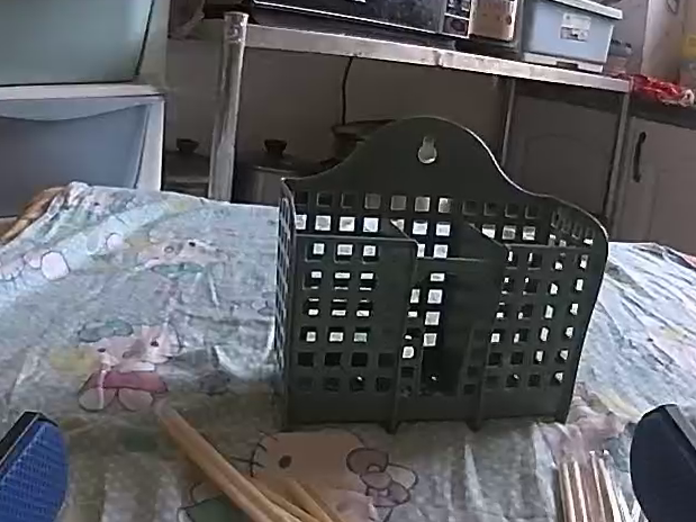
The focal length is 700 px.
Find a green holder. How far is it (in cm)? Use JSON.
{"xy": [436, 296], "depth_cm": 36.5}
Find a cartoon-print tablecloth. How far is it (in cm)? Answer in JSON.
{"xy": [71, 296], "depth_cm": 48.7}
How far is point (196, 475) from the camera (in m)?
0.30
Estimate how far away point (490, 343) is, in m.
0.37
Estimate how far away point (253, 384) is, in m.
0.40
